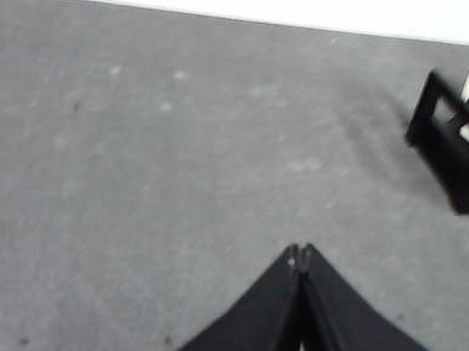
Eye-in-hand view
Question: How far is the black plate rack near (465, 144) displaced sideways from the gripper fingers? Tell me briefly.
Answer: Something like 14.6cm right.

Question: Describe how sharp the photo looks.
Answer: Blurry and low resolution.

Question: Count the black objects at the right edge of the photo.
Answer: There is one black object at the right edge.

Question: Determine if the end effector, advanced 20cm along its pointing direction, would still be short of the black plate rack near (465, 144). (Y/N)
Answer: Y

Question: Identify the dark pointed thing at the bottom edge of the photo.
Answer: It is the gripper that the camera is mounted with.

